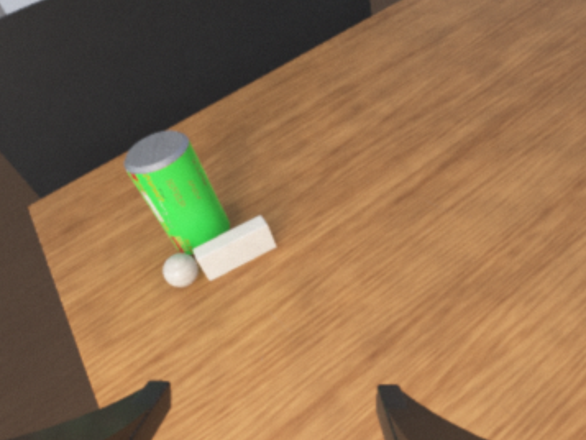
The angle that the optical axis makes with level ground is 41°.
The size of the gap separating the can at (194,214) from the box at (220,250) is 2cm.
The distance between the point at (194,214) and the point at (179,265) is 5cm.
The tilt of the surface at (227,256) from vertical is 1°.
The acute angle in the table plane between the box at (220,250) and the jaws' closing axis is 26°.
